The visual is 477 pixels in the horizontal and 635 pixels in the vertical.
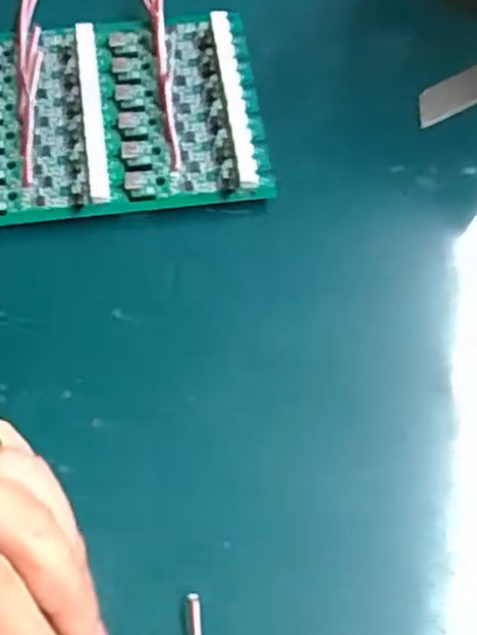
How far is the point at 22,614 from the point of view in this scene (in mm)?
201

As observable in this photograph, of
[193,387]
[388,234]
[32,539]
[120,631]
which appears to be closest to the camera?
[32,539]

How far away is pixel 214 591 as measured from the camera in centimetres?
25.2

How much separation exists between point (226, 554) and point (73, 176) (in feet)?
0.55

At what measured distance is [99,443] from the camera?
0.27 meters

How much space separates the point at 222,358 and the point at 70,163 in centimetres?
10.6

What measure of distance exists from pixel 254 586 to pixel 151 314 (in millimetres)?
114

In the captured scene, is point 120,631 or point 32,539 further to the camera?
point 120,631

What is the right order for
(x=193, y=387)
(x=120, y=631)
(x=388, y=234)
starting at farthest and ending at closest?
(x=388, y=234), (x=193, y=387), (x=120, y=631)

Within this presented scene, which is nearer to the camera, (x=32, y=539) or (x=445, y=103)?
(x=32, y=539)

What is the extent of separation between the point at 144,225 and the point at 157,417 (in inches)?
3.32

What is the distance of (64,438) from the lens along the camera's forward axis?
273 mm

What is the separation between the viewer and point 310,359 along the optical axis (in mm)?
306

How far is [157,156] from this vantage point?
1.057ft

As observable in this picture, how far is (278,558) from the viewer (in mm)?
260

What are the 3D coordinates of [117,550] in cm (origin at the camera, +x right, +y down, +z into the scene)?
(-4.3, 8.3, 25.5)

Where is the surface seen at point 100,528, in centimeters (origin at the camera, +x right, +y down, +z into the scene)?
(-5.0, 7.6, 25.8)

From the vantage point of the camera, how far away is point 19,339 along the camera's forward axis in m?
0.29

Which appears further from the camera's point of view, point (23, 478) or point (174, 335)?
point (174, 335)

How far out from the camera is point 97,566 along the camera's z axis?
253 millimetres

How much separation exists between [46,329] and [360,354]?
129 mm

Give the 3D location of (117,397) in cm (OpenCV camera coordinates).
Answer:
(-4.7, 3.1, 28.4)

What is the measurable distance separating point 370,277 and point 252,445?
3.64 inches
